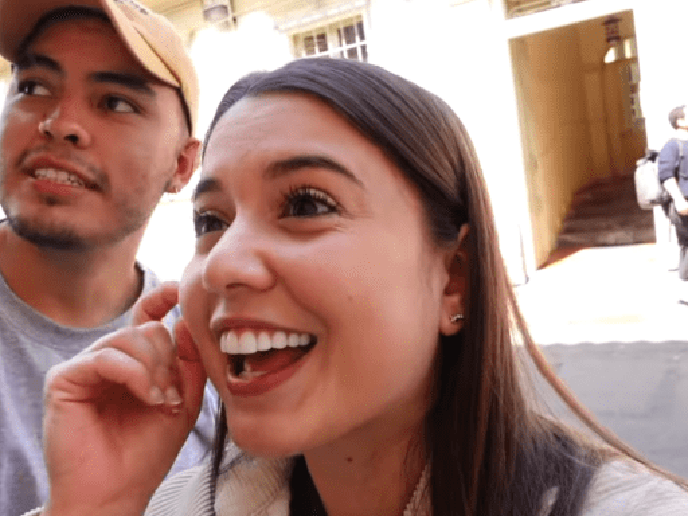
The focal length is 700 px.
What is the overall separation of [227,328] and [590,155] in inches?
592

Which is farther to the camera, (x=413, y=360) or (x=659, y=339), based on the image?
(x=659, y=339)

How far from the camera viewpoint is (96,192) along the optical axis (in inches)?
73.0

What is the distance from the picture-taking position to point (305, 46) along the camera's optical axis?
9551 millimetres

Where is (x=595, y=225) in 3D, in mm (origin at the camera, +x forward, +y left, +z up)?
(10588, -3709, 486)

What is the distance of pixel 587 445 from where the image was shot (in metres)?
1.21

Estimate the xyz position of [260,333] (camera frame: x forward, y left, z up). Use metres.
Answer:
(1.10, 0.13, -0.12)

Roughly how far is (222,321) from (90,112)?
40.6 inches

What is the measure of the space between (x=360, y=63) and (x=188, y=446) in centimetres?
109

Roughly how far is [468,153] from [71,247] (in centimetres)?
109

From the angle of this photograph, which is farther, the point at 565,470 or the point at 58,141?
the point at 58,141

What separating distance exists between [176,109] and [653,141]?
7.01m

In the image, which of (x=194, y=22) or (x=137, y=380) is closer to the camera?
(x=137, y=380)

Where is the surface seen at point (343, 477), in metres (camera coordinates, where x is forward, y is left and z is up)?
(1.33, 0.00, -0.42)

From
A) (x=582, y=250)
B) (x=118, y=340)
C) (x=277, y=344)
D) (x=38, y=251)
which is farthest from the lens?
(x=582, y=250)

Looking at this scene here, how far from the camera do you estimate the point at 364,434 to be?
128 cm

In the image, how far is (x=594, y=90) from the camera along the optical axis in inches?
594

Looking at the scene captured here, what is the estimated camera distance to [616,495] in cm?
105

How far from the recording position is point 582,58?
49.2 ft

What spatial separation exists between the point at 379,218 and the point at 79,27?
1202 mm

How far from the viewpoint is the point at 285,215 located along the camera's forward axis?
117cm

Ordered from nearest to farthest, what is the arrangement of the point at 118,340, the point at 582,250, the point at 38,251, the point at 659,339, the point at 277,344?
the point at 277,344
the point at 118,340
the point at 38,251
the point at 659,339
the point at 582,250

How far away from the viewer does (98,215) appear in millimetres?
1838
